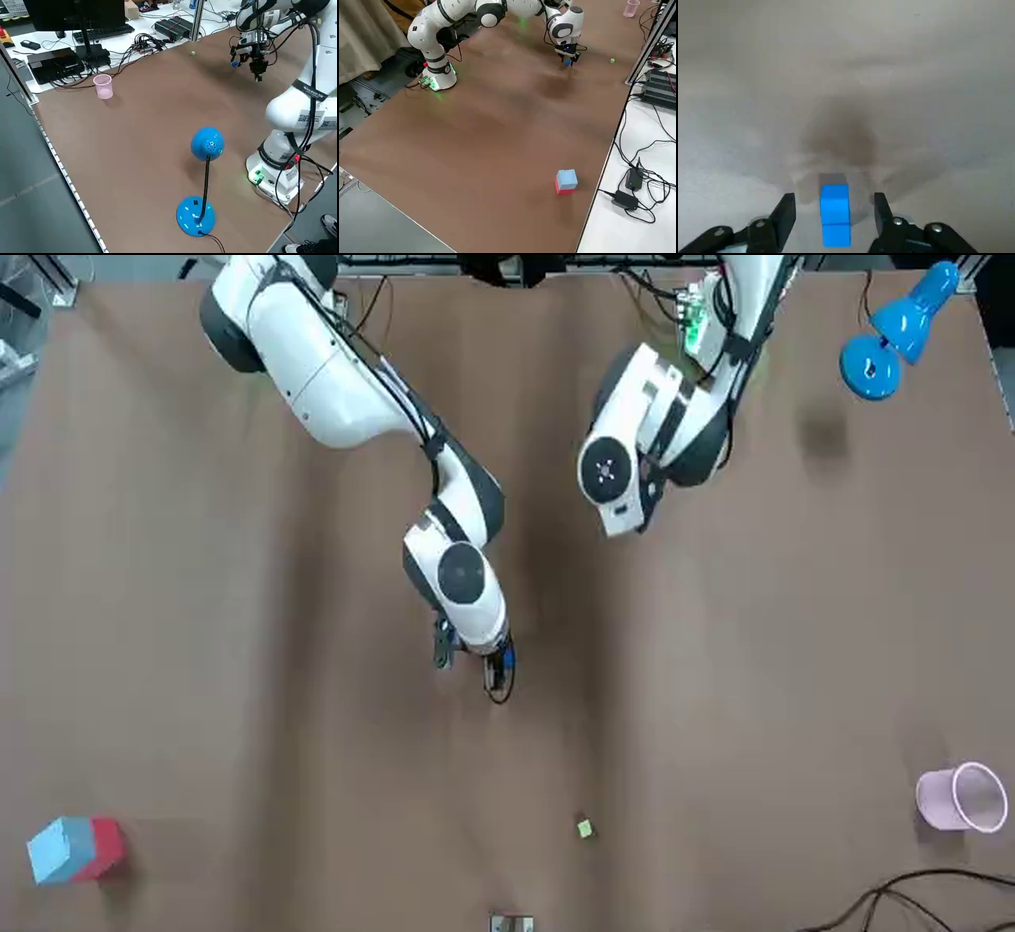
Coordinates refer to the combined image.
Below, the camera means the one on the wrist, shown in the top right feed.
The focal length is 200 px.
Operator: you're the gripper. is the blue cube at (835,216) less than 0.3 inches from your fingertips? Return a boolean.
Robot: false
